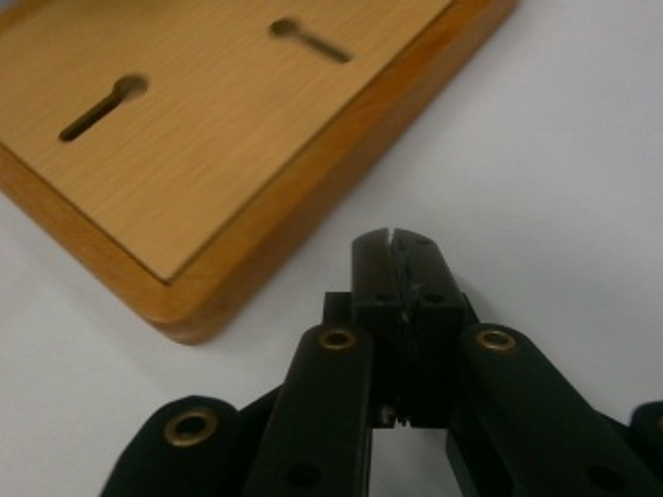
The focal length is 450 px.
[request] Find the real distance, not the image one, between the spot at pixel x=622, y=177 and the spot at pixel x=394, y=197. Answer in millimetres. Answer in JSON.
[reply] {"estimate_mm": 67}
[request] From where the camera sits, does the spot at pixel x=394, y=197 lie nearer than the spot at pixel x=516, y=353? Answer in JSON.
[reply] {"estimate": false}
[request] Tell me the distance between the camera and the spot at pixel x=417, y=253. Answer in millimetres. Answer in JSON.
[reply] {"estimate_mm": 86}
